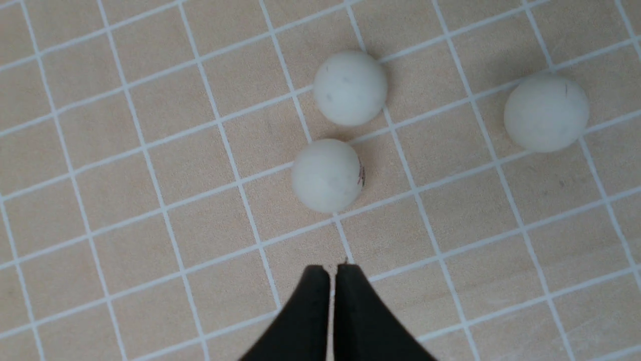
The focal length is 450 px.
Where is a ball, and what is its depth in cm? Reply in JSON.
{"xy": [350, 80], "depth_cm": 22.6}
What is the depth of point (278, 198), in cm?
26.3
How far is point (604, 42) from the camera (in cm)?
25.6
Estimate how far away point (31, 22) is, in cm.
28.2
